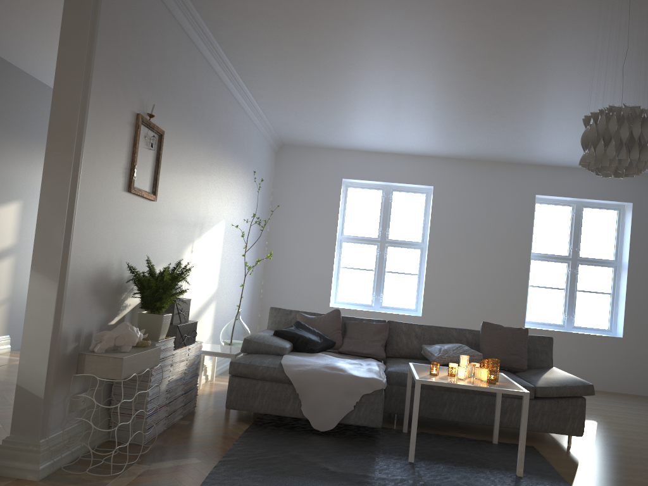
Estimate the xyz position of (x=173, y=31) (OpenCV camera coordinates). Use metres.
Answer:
(-1.00, -1.46, 3.72)

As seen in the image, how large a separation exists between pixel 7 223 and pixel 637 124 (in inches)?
212

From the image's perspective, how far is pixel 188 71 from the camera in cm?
407

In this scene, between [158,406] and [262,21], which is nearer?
[158,406]

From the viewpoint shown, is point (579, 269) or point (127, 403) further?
point (579, 269)

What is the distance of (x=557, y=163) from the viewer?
707 centimetres

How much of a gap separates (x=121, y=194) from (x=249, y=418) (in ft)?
6.02

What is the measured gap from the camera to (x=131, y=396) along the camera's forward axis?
10.6ft

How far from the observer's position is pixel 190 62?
4.10 meters

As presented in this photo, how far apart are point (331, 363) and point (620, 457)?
217 cm

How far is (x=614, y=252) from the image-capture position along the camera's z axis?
735 centimetres

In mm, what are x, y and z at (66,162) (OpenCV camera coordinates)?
(-1232, -426, 2688)

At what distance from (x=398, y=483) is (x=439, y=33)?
2864 millimetres

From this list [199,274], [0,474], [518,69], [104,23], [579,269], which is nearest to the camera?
[0,474]

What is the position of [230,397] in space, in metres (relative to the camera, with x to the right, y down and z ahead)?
(-0.64, 1.00, 3.86)

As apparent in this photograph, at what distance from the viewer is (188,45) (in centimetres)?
402

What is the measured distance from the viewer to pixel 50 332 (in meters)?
2.65

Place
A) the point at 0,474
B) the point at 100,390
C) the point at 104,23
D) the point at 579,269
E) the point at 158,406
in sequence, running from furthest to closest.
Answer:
1. the point at 579,269
2. the point at 158,406
3. the point at 100,390
4. the point at 104,23
5. the point at 0,474

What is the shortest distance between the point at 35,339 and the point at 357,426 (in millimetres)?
2329

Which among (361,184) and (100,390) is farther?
(361,184)

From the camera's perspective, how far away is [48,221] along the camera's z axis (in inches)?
106

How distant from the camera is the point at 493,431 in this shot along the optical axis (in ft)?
13.2

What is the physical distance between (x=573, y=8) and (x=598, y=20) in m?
0.23
